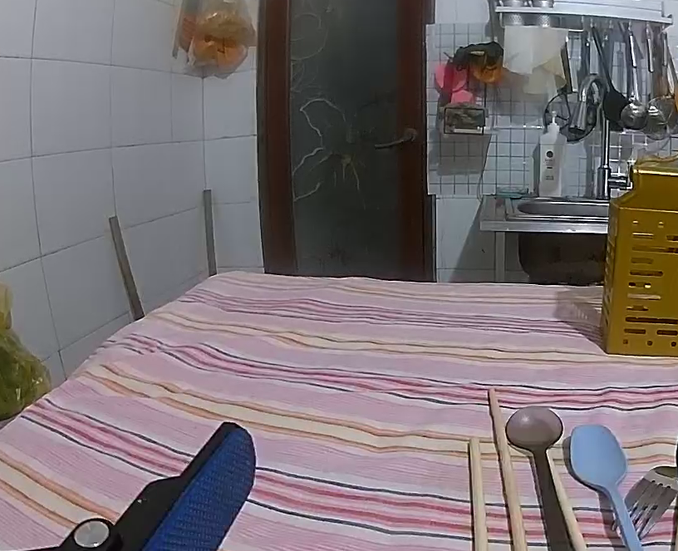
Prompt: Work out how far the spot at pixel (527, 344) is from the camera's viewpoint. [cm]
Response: 42.9 cm.

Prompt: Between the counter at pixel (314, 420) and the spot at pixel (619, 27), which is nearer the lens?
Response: The counter at pixel (314, 420).

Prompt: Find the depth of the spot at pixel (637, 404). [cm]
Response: 30.5 cm.

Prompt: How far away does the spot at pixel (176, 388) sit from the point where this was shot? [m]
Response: 0.381 m.

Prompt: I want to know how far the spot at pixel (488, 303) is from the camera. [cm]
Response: 53.4 cm.

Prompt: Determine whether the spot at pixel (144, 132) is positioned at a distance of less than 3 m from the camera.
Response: Yes.

